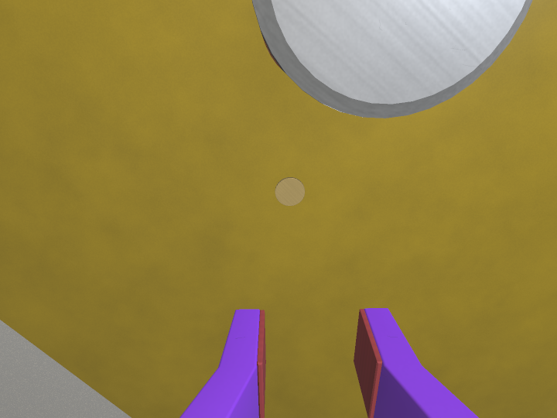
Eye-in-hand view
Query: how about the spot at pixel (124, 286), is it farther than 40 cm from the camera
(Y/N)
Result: N
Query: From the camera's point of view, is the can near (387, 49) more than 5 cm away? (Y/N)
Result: Y
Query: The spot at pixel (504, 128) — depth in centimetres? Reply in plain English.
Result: About 21.1 cm from the camera.
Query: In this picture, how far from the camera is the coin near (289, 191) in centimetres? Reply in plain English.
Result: 22.2 cm or so.
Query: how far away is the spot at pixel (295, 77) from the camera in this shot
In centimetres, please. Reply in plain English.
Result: About 8.6 cm.
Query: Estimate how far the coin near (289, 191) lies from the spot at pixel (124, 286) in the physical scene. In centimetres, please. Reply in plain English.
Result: I'd say 13.7 cm.
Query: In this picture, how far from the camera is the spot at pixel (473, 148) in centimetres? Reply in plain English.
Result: It's 21.6 cm away.
